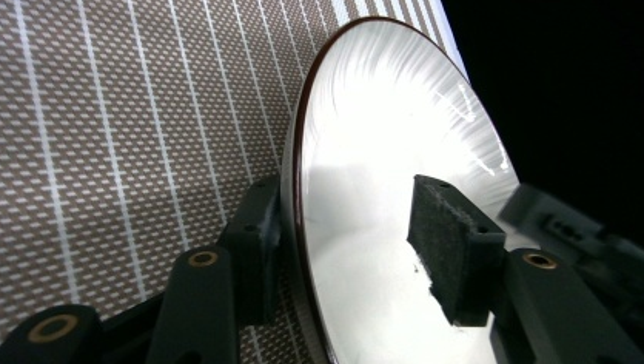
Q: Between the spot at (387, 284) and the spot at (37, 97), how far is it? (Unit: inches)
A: 4.9
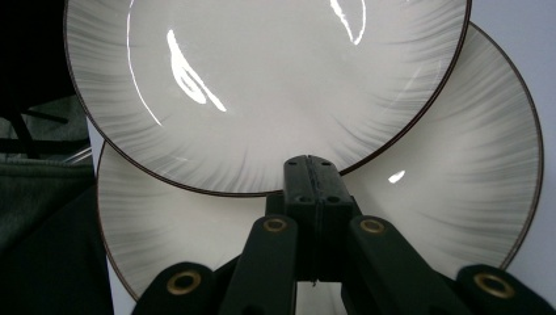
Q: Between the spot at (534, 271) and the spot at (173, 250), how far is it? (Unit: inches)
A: 6.3
